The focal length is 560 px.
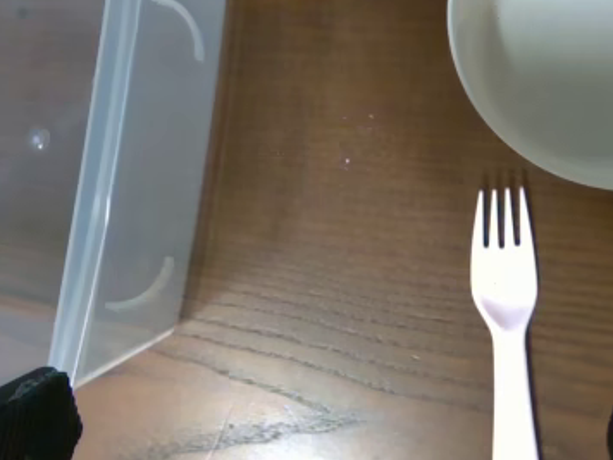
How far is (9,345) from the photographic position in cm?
27.3

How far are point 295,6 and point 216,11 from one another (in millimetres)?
35

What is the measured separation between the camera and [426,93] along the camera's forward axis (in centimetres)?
23.1

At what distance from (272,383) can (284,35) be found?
152mm

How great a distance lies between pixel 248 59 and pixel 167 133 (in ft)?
0.17

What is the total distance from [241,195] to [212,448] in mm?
113

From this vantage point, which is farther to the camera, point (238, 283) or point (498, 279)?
point (238, 283)

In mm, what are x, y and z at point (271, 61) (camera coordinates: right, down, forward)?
(-15, -75, 246)

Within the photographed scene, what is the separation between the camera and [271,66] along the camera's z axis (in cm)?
24.6

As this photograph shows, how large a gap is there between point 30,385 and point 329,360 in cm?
16.3

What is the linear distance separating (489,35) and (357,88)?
0.06 m

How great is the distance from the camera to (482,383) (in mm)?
226

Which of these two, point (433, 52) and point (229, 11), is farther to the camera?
point (229, 11)

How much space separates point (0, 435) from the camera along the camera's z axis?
7.9 centimetres

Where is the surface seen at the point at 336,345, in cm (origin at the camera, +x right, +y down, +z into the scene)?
(1.3, 4.9, 23.9)

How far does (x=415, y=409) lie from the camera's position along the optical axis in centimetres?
23.2

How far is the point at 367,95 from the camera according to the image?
0.24 m

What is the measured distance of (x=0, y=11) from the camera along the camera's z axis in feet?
0.90

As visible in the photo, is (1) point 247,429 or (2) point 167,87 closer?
(2) point 167,87

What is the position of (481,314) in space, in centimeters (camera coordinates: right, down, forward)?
(7.2, 3.4, 22.6)

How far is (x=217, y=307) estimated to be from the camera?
0.25m
